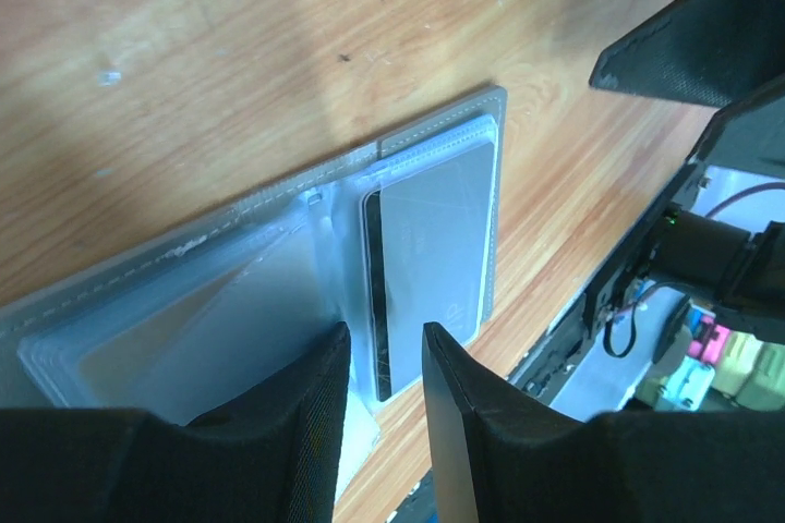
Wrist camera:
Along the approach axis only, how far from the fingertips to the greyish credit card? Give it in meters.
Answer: Close to 0.027 meters.
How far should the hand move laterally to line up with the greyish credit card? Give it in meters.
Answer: My estimate is 0.014 meters to the right.
